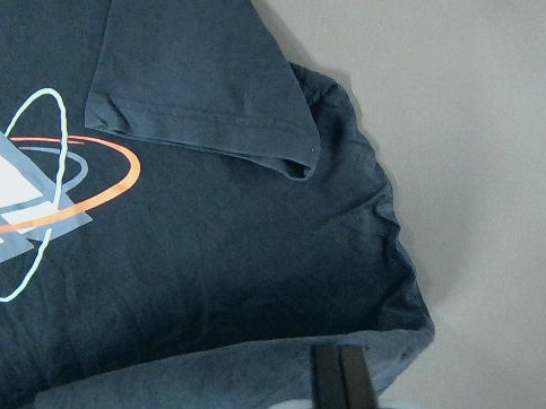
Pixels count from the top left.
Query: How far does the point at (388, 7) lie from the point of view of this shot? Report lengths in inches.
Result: Maybe 14.1 inches.
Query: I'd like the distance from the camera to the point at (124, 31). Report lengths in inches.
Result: The camera is 15.4 inches from the point at (124, 31).
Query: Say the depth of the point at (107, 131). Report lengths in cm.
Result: That's 39.3 centimeters.
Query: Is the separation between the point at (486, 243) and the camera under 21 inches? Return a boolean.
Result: True
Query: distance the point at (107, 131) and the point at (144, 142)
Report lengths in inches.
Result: My estimate is 1.1 inches.
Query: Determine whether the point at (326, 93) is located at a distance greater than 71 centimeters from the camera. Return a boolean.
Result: False
